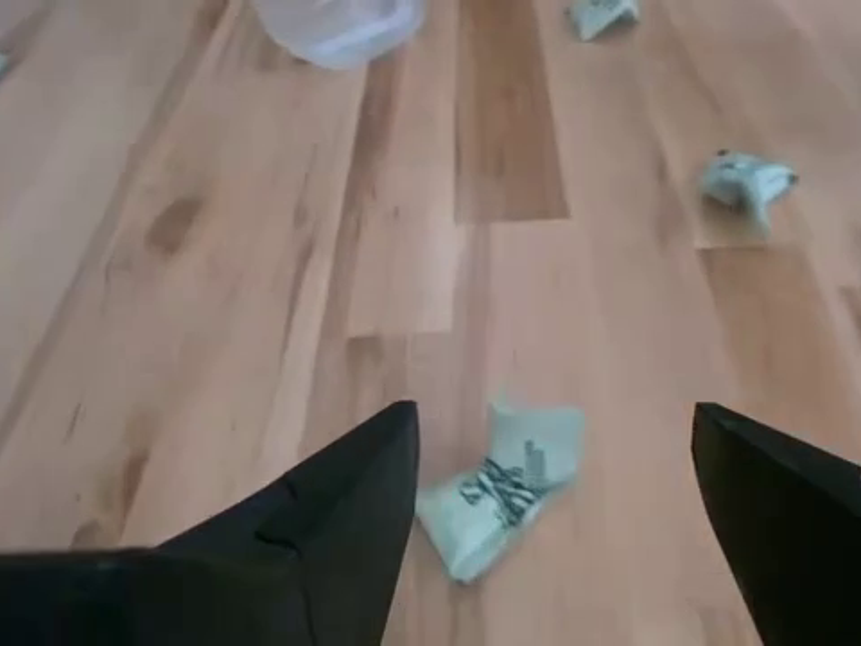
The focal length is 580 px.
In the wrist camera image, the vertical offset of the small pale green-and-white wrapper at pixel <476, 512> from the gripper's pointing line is 4 centimetres down.
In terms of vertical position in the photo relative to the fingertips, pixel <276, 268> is further up.
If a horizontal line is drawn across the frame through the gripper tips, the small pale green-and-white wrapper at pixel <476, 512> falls below it.
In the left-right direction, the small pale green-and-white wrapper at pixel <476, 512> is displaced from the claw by 2 centimetres to the left.
